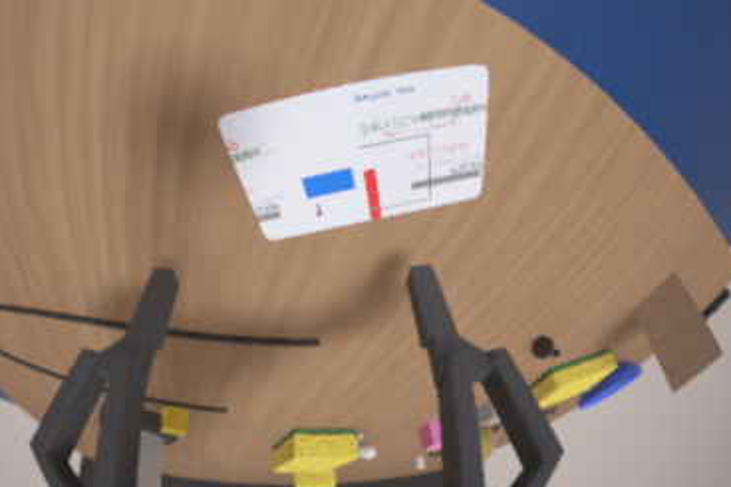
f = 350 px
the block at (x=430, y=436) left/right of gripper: Right.
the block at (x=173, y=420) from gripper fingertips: 23.5 cm.
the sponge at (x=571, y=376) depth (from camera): 28.1 cm.
